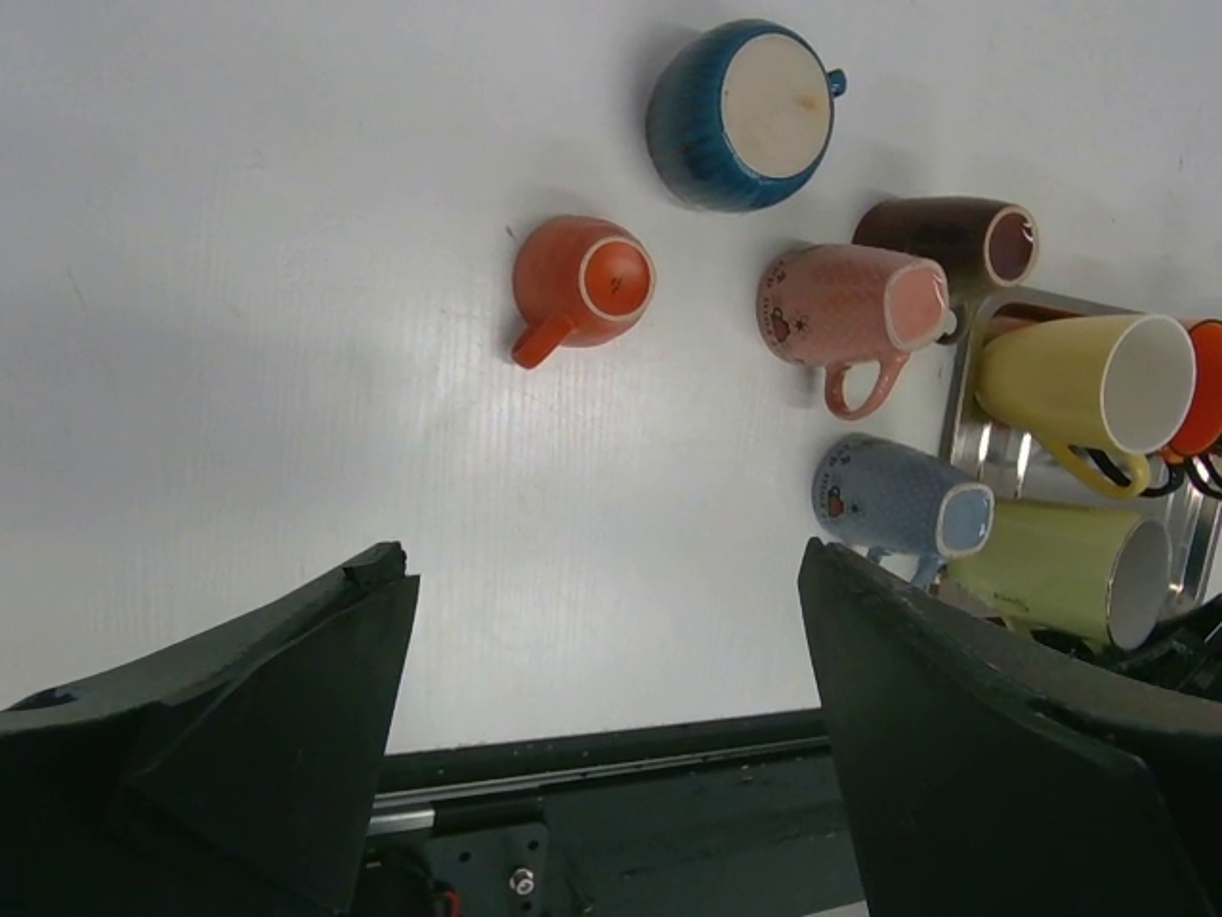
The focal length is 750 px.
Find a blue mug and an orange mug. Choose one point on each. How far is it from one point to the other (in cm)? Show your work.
Blue mug: at (739, 119), depth ≈ 33.6 cm
Orange mug: at (583, 276), depth ≈ 32.7 cm
Gap across the image ≈ 10.1 cm
Depth gap = 33.6 - 32.7 = 0.9 cm
Total distance = sqrt(gap across the image^2 + depth gap^2) = sqrt(10.1^2 + 0.9^2) = 10.1 cm
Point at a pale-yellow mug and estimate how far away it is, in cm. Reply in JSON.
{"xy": [1075, 373], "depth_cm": 43.1}
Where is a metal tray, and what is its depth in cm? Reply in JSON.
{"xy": [995, 453], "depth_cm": 52.8}
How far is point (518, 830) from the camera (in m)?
0.43
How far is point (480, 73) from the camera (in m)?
0.34
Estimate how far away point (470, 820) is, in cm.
41.9
